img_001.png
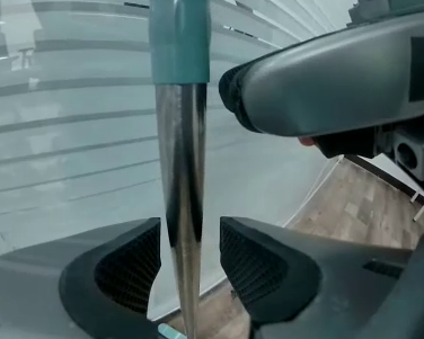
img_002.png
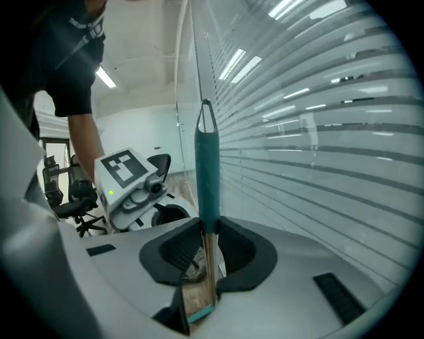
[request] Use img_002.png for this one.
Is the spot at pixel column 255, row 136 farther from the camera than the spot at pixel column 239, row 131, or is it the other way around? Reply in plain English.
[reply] That's the spot at pixel column 239, row 131.
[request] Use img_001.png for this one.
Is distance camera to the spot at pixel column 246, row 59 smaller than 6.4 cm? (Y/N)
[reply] N
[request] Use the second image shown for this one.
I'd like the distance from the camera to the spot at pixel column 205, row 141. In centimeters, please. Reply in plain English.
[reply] 9.2 cm.
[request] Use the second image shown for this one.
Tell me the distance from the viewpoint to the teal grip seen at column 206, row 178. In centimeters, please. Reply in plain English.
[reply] 9.5 cm or so.
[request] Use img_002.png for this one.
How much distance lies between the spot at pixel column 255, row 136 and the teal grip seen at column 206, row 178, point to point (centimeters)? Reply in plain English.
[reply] Roughly 15.1 cm.
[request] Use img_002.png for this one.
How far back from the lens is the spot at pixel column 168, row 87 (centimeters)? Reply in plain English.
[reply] Roughly 295.5 cm from the viewpoint.
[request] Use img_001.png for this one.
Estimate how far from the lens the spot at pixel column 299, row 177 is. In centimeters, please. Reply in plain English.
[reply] I'd say 52.4 cm.
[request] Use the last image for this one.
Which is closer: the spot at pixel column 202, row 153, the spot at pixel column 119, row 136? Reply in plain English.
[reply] It looks like the spot at pixel column 202, row 153 is nearer.
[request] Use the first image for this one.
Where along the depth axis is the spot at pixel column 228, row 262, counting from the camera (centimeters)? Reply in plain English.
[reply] The spot at pixel column 228, row 262 sits about 11.6 cm away.
